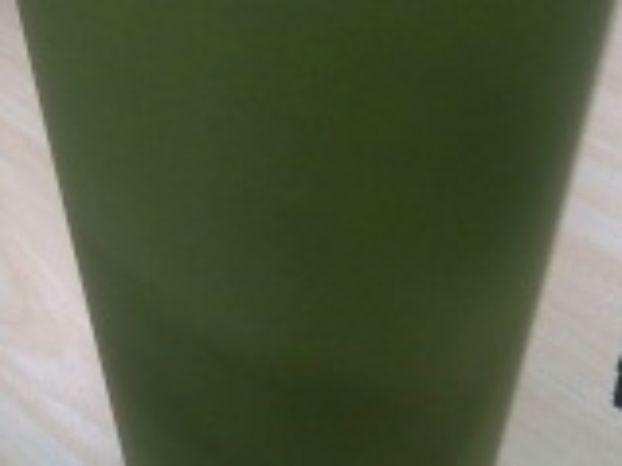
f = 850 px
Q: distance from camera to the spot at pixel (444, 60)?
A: 3.5 in
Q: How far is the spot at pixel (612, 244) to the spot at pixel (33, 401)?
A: 6.3 in
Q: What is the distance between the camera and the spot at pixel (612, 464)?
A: 7.7 in
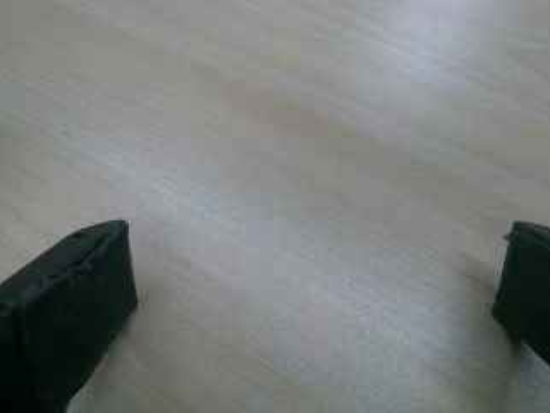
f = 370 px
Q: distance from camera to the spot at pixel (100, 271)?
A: 2.8 in
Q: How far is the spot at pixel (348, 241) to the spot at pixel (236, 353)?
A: 1.7 in
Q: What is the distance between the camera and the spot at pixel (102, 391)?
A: 3.5 in
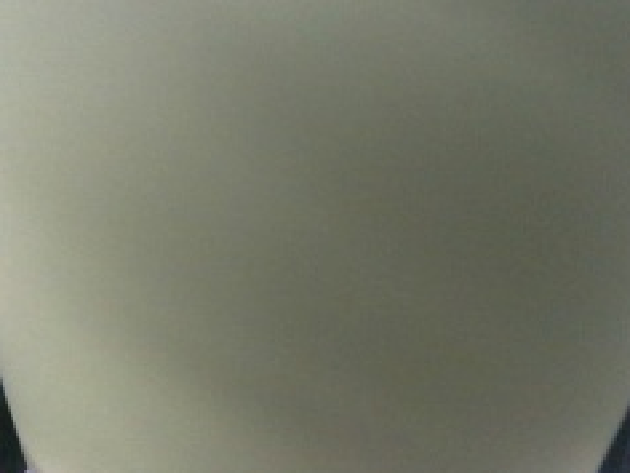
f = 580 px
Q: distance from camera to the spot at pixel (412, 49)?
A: 1.6 in
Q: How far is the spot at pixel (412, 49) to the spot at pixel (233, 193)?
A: 0.6 in
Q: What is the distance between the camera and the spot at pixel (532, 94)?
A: 1.7 in
